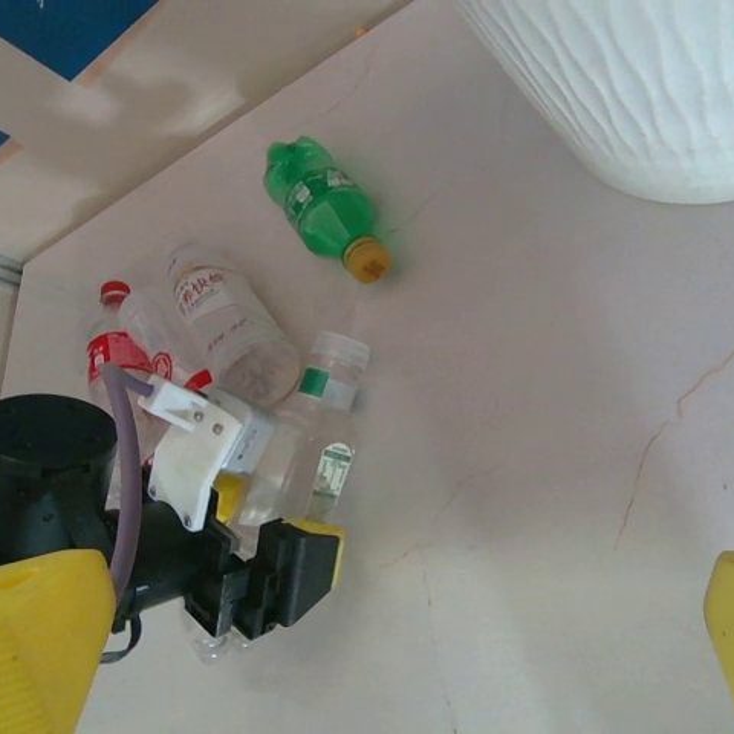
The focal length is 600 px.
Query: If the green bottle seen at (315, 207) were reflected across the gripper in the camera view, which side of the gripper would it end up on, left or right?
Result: Right.
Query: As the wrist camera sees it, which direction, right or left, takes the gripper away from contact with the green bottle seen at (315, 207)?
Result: Right.
